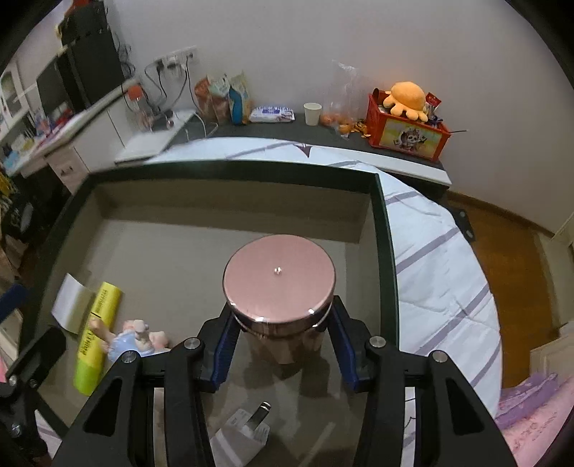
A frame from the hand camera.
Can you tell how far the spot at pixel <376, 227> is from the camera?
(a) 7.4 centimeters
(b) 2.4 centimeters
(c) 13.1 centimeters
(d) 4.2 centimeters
(c)
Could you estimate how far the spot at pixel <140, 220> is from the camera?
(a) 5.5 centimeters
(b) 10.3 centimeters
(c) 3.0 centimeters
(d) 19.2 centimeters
(d)
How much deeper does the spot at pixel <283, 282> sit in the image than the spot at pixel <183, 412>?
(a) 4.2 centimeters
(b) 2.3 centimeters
(a)
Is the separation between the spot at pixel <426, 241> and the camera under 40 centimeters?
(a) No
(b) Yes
(b)
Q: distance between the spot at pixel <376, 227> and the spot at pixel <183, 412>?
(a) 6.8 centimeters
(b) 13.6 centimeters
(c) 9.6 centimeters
(b)
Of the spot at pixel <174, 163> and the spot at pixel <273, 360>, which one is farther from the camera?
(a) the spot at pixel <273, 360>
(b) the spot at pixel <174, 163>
(b)
